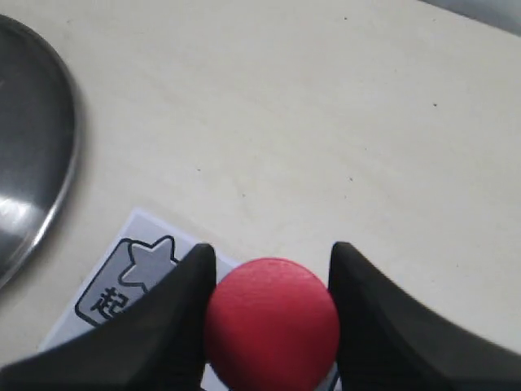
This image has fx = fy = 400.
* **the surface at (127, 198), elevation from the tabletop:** 0.0 inches
